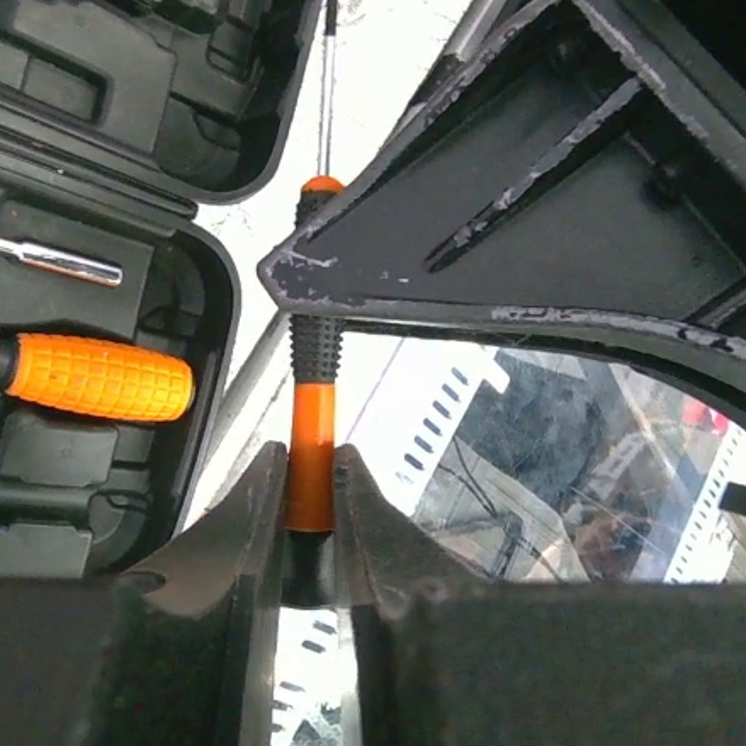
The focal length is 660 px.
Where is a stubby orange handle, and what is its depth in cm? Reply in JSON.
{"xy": [84, 376], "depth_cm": 21.9}
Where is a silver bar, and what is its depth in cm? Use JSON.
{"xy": [41, 257], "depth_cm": 21.2}
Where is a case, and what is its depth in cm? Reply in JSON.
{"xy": [56, 101], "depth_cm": 21.0}
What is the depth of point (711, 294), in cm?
11.5
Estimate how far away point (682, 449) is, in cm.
54.5
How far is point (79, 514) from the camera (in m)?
0.24
